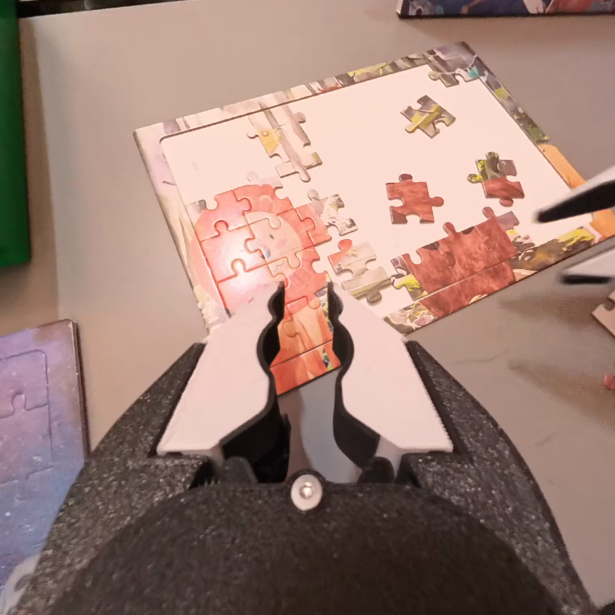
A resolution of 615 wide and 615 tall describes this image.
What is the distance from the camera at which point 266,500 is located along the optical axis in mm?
50

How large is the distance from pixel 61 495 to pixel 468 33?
0.46m

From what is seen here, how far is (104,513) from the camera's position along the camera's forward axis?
0.169 ft

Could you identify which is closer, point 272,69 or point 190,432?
point 190,432

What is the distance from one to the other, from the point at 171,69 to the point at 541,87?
31.7 cm

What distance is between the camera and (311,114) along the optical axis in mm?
224

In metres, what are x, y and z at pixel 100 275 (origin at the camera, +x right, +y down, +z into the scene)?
(-0.129, -0.020, 0.175)

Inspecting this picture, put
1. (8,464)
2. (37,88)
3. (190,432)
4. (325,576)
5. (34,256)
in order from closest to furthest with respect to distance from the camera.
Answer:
(325,576) < (190,432) < (8,464) < (34,256) < (37,88)

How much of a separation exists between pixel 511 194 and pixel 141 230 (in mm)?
267

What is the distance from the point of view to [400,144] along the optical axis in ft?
0.72

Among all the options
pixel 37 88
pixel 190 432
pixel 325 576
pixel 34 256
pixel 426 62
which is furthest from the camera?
pixel 426 62

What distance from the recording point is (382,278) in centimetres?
18.4

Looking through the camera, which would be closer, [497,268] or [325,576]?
[325,576]

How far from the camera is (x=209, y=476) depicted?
0.06 metres

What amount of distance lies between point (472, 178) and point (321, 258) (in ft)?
0.45

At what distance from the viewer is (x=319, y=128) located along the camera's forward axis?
0.22 meters

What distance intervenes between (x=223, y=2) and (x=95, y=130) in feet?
0.57

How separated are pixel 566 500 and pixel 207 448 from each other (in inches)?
7.85

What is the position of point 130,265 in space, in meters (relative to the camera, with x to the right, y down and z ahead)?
(-0.112, -0.027, 0.178)

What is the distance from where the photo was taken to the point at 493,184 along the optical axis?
0.694ft

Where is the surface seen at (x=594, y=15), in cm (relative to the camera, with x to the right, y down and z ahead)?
(29.0, -29.5, 28.2)

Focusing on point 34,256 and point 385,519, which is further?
point 34,256

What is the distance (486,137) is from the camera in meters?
0.23
